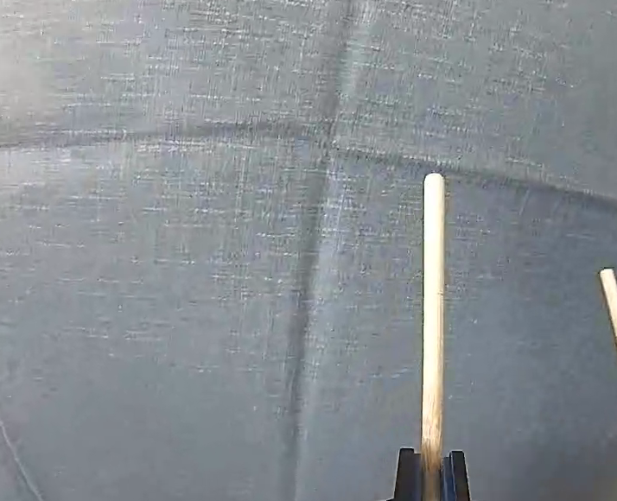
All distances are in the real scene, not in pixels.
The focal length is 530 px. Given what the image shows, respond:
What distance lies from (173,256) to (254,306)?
0.04 metres

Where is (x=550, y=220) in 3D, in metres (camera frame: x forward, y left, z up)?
(0.203, -0.098, 0.014)

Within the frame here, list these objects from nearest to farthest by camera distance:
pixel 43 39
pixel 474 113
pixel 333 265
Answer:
pixel 43 39
pixel 474 113
pixel 333 265

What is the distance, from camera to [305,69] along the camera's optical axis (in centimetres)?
17.0

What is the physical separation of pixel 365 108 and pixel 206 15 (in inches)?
2.47

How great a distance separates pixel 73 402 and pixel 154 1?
0.17 meters

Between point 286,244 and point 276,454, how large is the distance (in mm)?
117

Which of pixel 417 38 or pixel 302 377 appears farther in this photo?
pixel 302 377

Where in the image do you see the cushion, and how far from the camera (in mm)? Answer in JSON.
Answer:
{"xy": [256, 119], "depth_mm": 175}

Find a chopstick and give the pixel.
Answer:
(433,326)

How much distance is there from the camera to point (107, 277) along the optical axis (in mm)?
196

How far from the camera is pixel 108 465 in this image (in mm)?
246

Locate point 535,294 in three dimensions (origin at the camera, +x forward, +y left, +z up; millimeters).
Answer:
(220, -100, -18)

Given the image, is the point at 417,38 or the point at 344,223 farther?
the point at 344,223

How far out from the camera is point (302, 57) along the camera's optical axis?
16.8 cm

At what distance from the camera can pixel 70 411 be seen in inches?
8.92

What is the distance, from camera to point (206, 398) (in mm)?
229

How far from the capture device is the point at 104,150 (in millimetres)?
174

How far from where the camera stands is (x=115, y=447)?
9.45 inches
